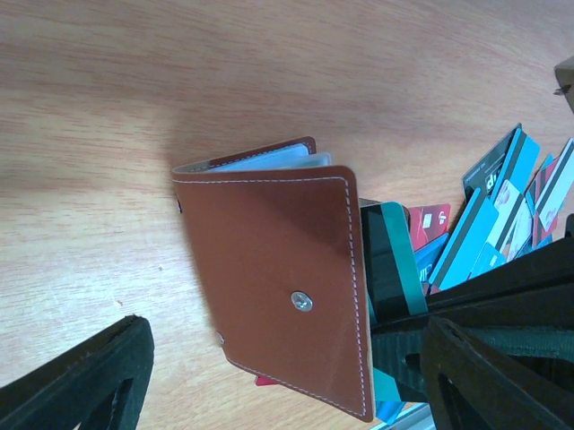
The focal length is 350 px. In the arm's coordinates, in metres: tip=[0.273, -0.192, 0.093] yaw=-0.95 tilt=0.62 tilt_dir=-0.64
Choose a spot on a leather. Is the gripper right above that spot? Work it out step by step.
Leather: pixel (273, 233)
Spot straight below the gripper: (198, 254)
Gap right in the image ≈ 0.015 m
Gap up in the image ≈ 0.019 m
Image right, in the arm's axes = (cos(yaw), sin(yaw)) = (cos(-0.95), sin(-0.95)) = (0.582, -0.813)
Image up, in the arm's axes = (-sin(yaw), cos(yaw)) = (0.813, 0.582)
Move = gap right * image right + gap up * image up = 0.015 * (0.582, -0.813) + 0.019 * (0.813, 0.582) = (0.024, -0.001) m
New position = tip + move = (0.273, -0.192) + (0.024, -0.001) = (0.297, -0.193) m
Distance to move = sqrt(0.024^2 + (-0.001)^2) = 0.024 m
Lined up (within 0.02 m)? 0.024 >= 0.02, so no
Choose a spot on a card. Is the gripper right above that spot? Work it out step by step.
Card: pixel (429, 219)
Spot straight below the gripper: (198, 254)
Gap right in the image ≈ 0.181 m
Gap up in the image ≈ -0.016 m (measured in the arm's xy plane; from this camera angle, the point appears above the landing spot)
Image right, in the arm's axes = (cos(yaw), sin(yaw)) = (cos(-0.95), sin(-0.95)) = (0.582, -0.813)
Image up, in the arm's axes = (-sin(yaw), cos(yaw)) = (0.813, 0.582)
Move = gap right * image right + gap up * image up = 0.181 * (0.582, -0.813) + (-0.016) * (0.813, 0.582) = (0.092, -0.156) m
New position = tip + move = (0.273, -0.192) + (0.092, -0.156) = (0.365, -0.348) m
Distance to move = sqrt(0.092^2 + (-0.156)^2) = 0.181 m
Lined up (within 0.02 m)? 0.181 >= 0.02, so no
